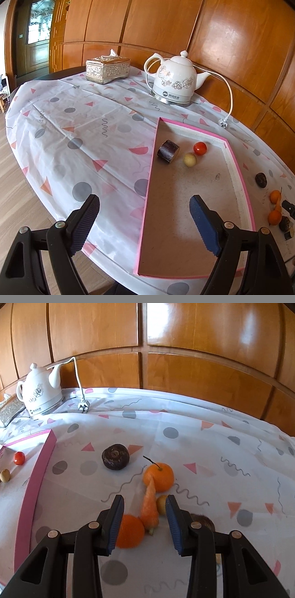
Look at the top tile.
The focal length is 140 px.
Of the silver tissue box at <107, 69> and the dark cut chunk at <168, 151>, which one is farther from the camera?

The silver tissue box.

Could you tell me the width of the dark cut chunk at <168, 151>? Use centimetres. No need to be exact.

3cm.

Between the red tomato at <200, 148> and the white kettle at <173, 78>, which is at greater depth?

The white kettle.

